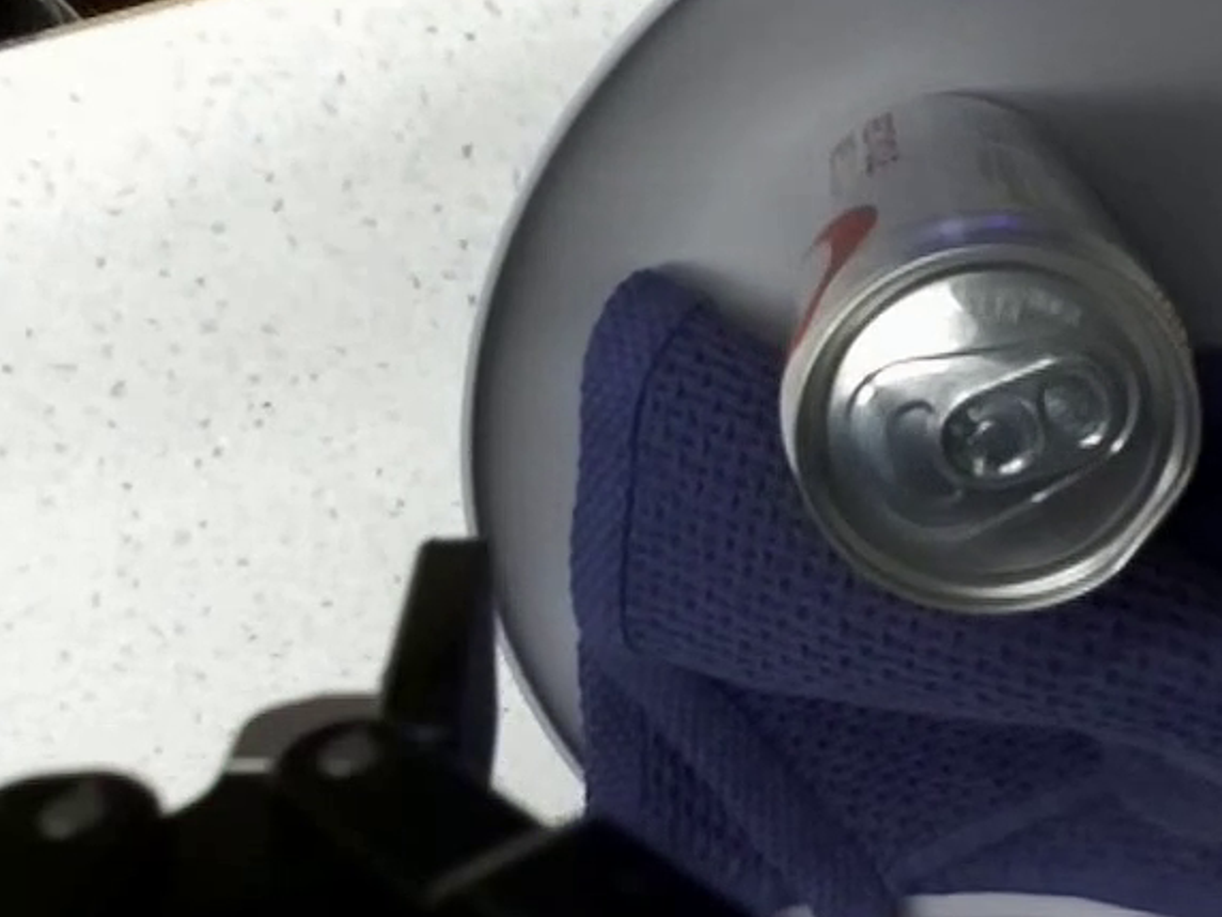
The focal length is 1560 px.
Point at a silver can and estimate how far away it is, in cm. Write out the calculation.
Location: (992, 420)
Endpoints: (800, 318), (1197, 403)
Size in the image = √((1197 − 800)² + (403 − 318)²) = 406 px
Real size ≈ 5.4 cm
Depth = focal length × real size ÷ size in the image = 1560 × 5.4 ÷ 406 = 20.7 cm
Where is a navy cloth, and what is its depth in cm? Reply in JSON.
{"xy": [868, 751], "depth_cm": 35.0}
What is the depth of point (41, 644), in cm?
36.6
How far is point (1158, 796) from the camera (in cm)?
29.9
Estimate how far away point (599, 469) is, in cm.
29.5
